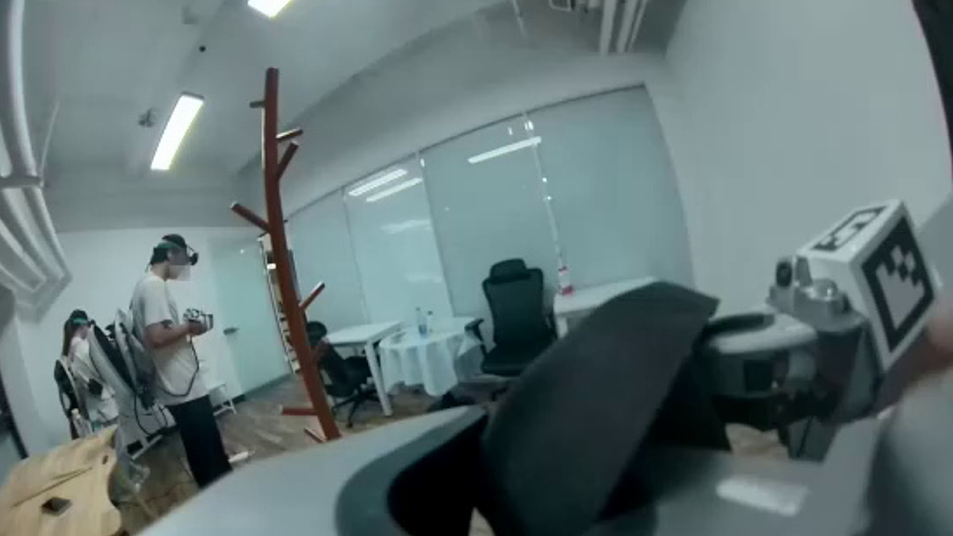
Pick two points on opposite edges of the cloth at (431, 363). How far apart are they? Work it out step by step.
Real size ≈ 42.1 cm
Edge pixels: (427, 336), (436, 395)
Size in pixels = √((436 - 427)² + (395 - 336)²) = 60 px
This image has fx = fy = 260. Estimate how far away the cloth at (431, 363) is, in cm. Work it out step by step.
Distance from the camera = focal length · real size / size in pixels = 260 · 42.1 / 60 = 182.4 cm
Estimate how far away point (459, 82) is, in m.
2.336
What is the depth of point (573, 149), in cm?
215.4
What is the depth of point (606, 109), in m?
2.007
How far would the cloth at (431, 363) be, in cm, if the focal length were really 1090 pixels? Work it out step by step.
Distance from the camera = focal length · real size / size in pixels = 1090 · 42.1 / 60 = 764.8 cm
